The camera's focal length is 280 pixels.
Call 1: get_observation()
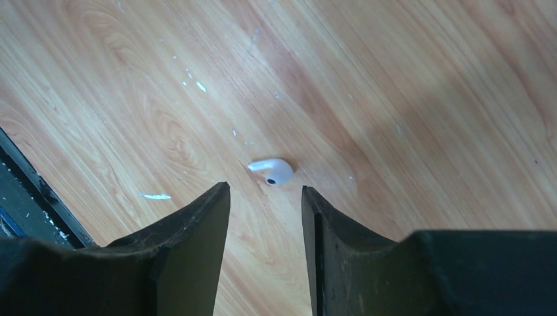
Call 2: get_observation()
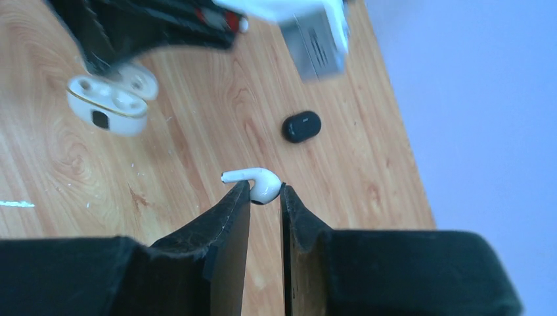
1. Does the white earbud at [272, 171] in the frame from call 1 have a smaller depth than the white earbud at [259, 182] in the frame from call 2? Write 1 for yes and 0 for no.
0
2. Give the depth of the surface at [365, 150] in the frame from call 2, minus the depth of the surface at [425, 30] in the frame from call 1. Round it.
36 centimetres
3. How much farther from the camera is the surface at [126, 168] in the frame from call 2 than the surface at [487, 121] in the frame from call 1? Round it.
15 centimetres
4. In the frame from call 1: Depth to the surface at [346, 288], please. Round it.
5 centimetres
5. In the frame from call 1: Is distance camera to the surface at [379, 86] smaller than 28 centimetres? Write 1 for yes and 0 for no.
1
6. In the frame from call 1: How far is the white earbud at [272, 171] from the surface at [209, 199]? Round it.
8 centimetres
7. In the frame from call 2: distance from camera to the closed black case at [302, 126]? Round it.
39 centimetres
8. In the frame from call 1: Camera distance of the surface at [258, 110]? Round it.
18 centimetres
